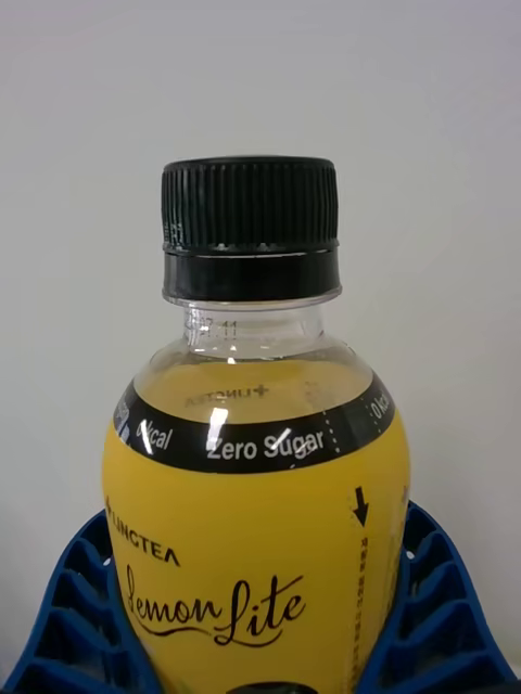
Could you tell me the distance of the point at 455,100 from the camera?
9.49 inches

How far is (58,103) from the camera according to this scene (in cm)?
29.0

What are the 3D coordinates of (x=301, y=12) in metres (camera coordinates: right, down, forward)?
(0.025, -0.201, 0.252)

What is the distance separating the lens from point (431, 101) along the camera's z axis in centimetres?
24.3

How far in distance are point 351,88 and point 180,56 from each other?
0.365 ft

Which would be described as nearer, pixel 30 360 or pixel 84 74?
pixel 84 74

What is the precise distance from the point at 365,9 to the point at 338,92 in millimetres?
47

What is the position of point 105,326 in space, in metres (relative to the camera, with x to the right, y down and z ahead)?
(-0.109, -0.015, 0.302)

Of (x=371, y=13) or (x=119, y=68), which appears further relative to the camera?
(x=119, y=68)

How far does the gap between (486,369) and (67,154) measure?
30.9 centimetres

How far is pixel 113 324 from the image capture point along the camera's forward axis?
301 millimetres

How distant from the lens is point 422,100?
0.244m

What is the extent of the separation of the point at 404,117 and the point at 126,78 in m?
0.181

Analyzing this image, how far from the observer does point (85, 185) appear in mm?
293

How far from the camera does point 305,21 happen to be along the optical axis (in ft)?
0.827

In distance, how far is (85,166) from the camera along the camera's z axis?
292 millimetres

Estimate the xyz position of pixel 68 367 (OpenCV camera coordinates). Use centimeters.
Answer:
(-14.0, 1.4, 31.3)

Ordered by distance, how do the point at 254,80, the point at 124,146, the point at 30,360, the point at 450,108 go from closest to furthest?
the point at 450,108, the point at 254,80, the point at 124,146, the point at 30,360

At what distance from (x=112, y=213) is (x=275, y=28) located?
0.506 feet

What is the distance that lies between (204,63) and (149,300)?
156 mm

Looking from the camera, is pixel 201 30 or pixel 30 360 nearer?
pixel 201 30

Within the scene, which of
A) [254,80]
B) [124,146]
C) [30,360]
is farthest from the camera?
[30,360]

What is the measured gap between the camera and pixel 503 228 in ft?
0.798
